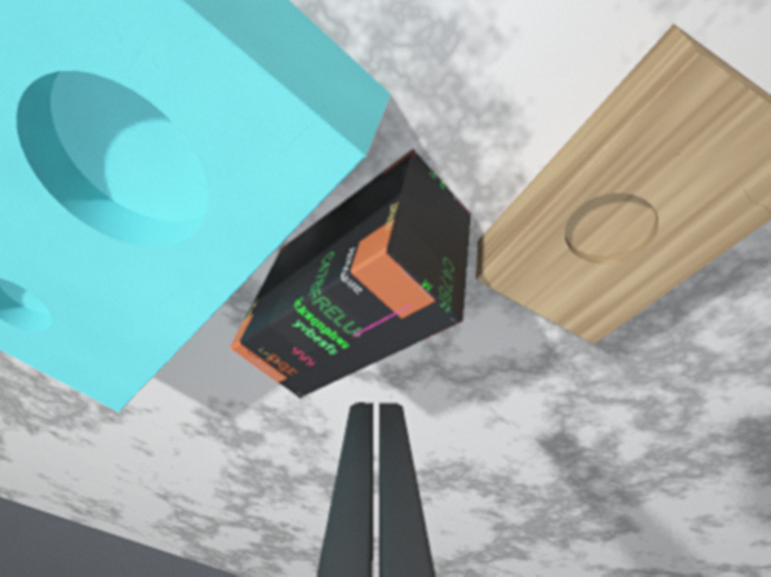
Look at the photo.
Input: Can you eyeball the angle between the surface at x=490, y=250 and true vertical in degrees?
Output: 0
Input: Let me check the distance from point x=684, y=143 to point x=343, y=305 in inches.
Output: 3.7
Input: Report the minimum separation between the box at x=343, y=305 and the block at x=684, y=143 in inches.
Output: 0.3
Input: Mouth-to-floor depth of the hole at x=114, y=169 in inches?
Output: 0.6
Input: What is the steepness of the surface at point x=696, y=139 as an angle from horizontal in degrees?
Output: 0
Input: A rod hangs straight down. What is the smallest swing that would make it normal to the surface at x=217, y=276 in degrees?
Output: 0
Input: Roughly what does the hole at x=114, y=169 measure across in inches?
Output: 2.1
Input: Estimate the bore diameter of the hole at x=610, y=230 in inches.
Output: 1.0
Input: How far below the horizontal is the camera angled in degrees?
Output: 47
